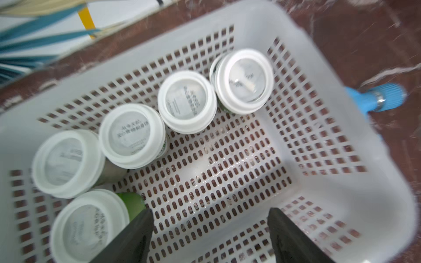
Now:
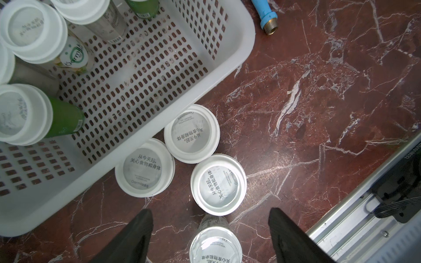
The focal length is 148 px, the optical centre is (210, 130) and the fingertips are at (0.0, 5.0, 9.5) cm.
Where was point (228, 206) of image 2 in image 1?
out of view
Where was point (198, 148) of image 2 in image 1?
out of view
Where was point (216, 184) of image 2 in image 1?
out of view
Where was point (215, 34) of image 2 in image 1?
[319, 154]
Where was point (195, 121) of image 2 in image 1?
out of view
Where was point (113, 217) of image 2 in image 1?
out of view
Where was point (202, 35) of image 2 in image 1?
[293, 144]
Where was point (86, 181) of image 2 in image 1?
out of view
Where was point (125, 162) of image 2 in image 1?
out of view
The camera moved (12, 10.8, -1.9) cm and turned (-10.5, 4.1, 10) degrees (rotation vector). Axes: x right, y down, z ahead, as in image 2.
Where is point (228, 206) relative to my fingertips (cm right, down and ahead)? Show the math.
Same point in image 1: out of view, so can't triangulate
Depth ≈ 18.3 cm
Right of the camera ≈ 2.3 cm
Down from the camera ≈ 8.8 cm
Offset = (right, down, depth) − fingertips = (2.3, 8.8, 18.3) − (0.0, 5.0, 9.5) = (2.3, 3.8, 8.8) cm
Between the fingers? no
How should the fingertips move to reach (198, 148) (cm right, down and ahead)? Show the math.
Same point in image 1: out of view, so can't triangulate
Depth ≈ 18.7 cm
Right of the camera ≈ -1.5 cm
Down from the camera ≈ 2.0 cm
Offset = (right, down, depth) − fingertips = (-1.5, 2.0, 18.7) − (0.0, 5.0, 9.5) = (-1.5, -3.0, 9.2) cm
Between the fingers? no
